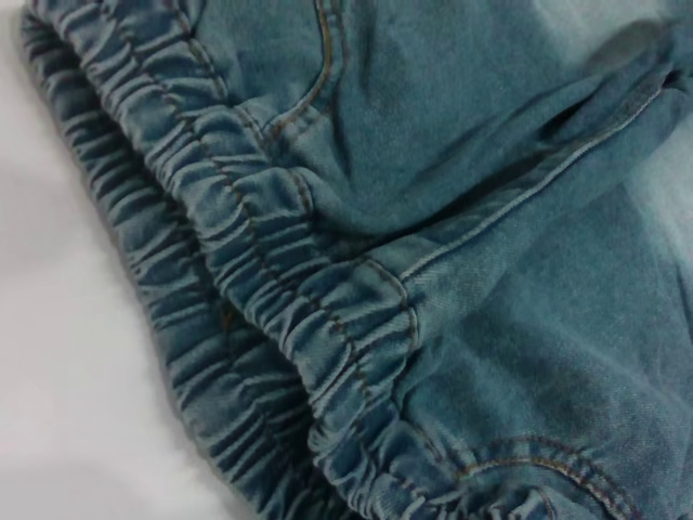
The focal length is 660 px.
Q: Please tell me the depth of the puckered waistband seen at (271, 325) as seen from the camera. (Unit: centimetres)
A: 18.9 centimeters
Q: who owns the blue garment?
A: Can't tell who owns it from the photo.
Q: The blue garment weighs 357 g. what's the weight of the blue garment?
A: 357 g
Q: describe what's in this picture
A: A close-up of a blue garment with a gathered elastic waistband and visible stitching, lying on a white surface.
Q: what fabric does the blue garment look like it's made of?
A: looks like denim
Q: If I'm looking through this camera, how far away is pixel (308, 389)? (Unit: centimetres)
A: 18.5 centimeters
